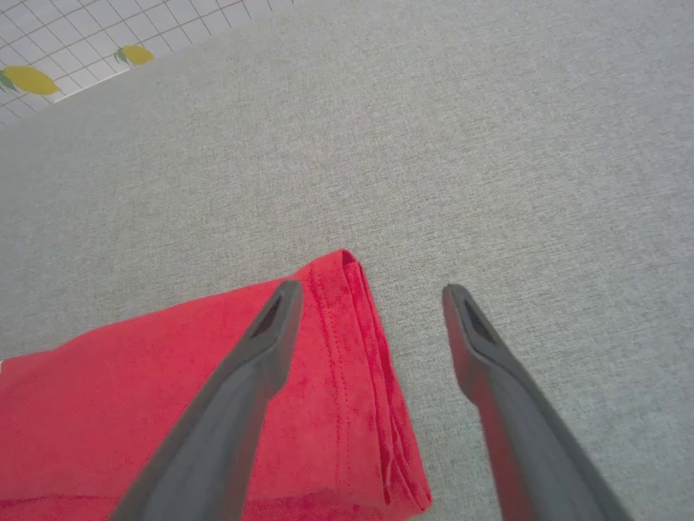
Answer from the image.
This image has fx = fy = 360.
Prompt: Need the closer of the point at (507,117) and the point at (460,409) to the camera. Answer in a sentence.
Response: Of the point at (507,117) and the point at (460,409), the shallower in depth is the point at (460,409).

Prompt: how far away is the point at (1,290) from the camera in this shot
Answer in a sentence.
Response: From where the picture was taken, the point at (1,290) is about 24.8 cm away.

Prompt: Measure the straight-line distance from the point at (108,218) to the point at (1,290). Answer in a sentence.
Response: The point at (1,290) lies at a distance from the point at (108,218) of about 9.0 cm.

